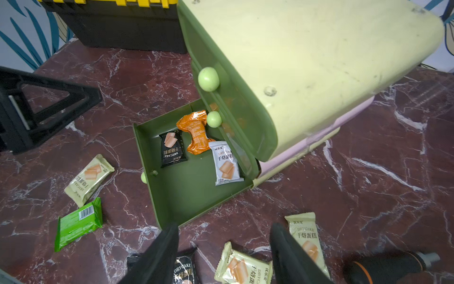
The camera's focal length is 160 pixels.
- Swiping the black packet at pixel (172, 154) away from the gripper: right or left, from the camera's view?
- left
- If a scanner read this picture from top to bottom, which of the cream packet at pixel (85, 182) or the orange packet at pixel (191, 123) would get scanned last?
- the cream packet
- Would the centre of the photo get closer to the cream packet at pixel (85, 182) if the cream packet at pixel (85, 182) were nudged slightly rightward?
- yes
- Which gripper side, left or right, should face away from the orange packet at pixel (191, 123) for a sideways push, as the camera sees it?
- right
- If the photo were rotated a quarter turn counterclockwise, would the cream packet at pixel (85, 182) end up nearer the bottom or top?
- bottom
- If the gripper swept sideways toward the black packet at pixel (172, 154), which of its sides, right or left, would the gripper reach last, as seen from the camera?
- left
